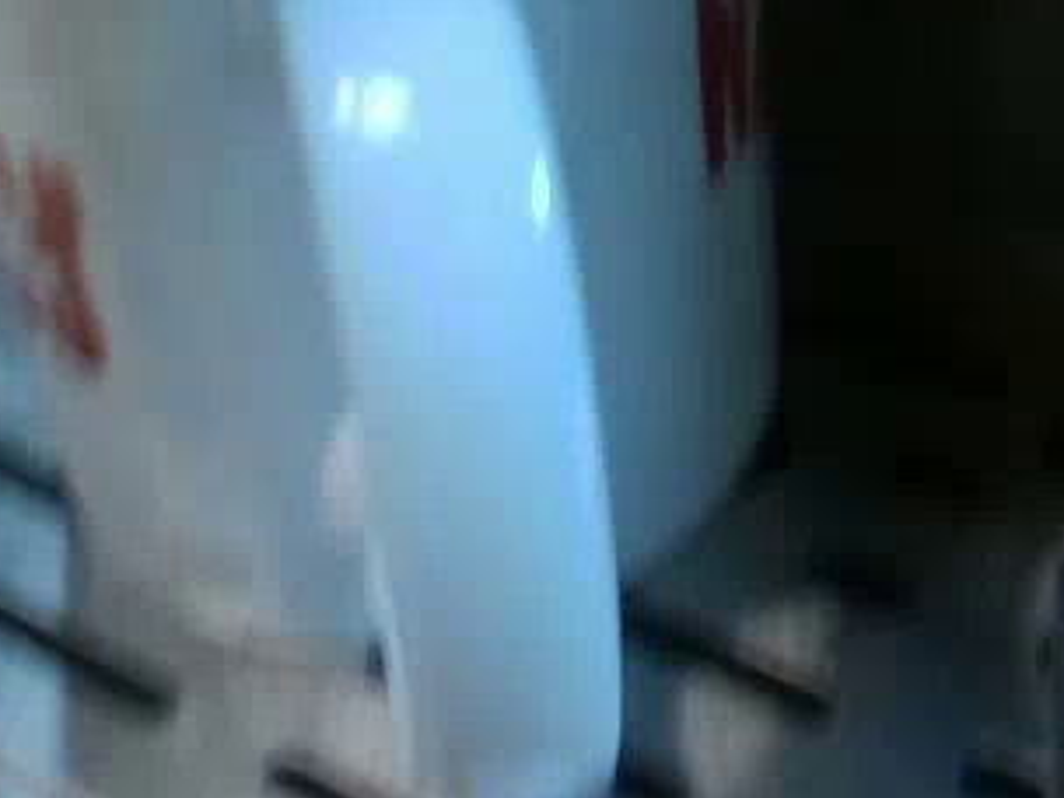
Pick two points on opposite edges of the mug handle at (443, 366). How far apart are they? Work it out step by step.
Actual size ≈ 1.6 cm
Opposite edges: (347, 382), (589, 343)
Apparent size = √((589 − 347)² + (382 − 343)²) = 245 px
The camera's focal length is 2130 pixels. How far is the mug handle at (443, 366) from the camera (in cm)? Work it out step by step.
Depth = focal length × actual size / apparent size = 2130 × 1.6 / 245 = 13.9 cm
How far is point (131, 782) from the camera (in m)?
0.198
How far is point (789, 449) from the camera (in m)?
0.220
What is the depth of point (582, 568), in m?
0.142
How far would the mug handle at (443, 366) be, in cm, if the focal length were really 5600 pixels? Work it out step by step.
Depth = focal length × actual size / apparent size = 5600 × 1.6 / 245 = 36.6 cm
